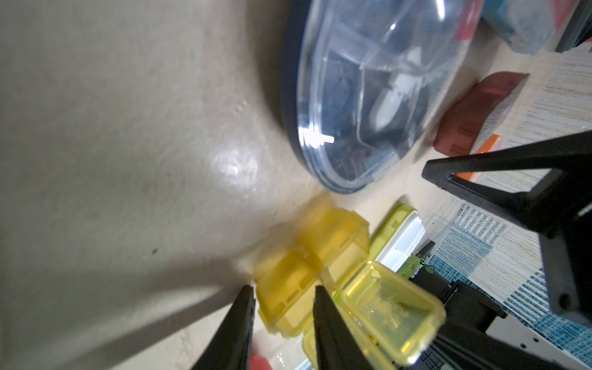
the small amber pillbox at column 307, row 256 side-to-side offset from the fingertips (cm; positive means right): 1
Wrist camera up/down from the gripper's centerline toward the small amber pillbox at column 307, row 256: up
